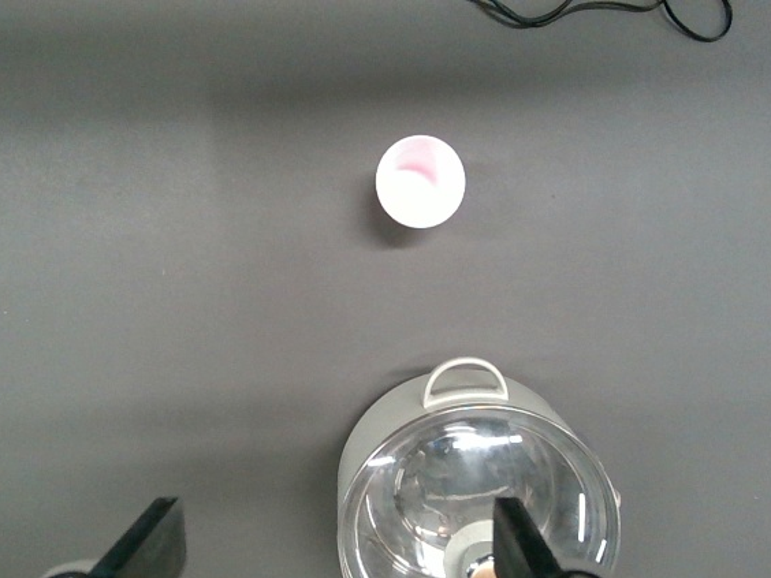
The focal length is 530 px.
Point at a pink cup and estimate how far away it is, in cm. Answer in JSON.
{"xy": [420, 181], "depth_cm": 52.0}
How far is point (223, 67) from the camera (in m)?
0.51
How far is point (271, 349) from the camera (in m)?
0.55
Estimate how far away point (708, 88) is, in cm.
52.0
